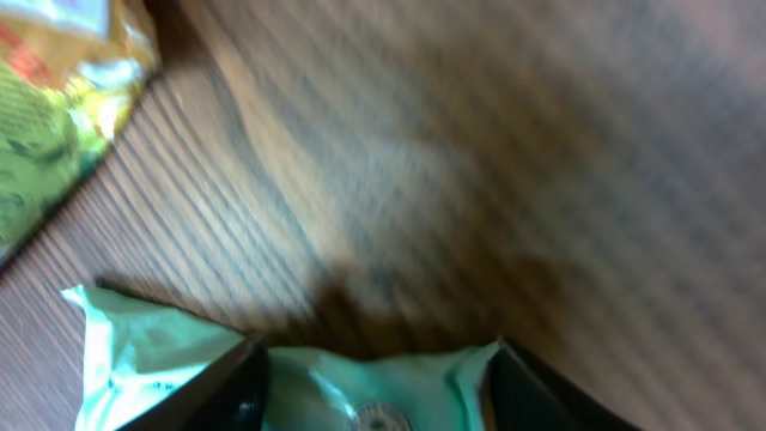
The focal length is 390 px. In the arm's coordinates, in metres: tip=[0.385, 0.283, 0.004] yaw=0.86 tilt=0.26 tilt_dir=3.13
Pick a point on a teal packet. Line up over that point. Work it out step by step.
Teal packet: at (289, 388)
Where the gripper would land: (378, 356)
Gap right in the image ≈ -0.019 m
Gap up in the image ≈ -0.004 m
Image right, in the arm's axes = (cos(yaw), sin(yaw)) = (cos(0.86), sin(0.86)) = (0.652, 0.758)
Image up, in the arm's axes = (-sin(yaw), cos(yaw)) = (-0.758, 0.652)
Move = gap right × image right + gap up × image up = -0.019 × (0.652, 0.758) + (-0.004) × (-0.758, 0.652) = (-0.009, -0.017) m
Goal = tip + move = (0.385, 0.283) + (-0.009, -0.017) = (0.376, 0.266) m
Distance to move = √((-0.009)² + (-0.017)²) = 0.019 m
Lined up before the move (within 0.02 m)? 0.019 < 0.02, so yes
